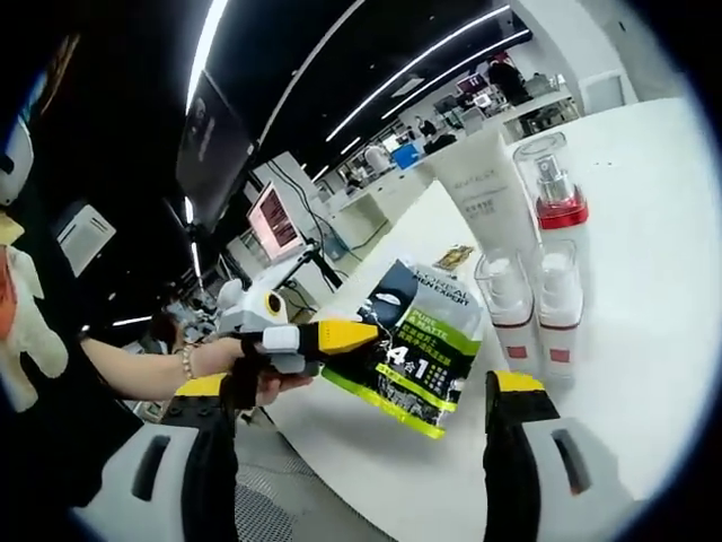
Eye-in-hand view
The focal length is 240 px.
Can you tell how far the point at [436, 395] is from the camera? Tell me briefly. -> From the lens, the point at [436, 395] is about 16.2 centimetres away.
Can you tell how far the point at [210, 385] is from the camera? Tell me briefly. -> From the lens, the point at [210, 385] is about 8.4 centimetres away.
Can you tell how far the white tube @ [485, 185] is from the camera? Tell me briefly. -> From the lens, the white tube @ [485, 185] is about 13.1 centimetres away.
Can you tell how far the point at [270, 165] is from the camera? Tell me briefly. -> From the lens, the point at [270, 165] is about 435.4 centimetres away.
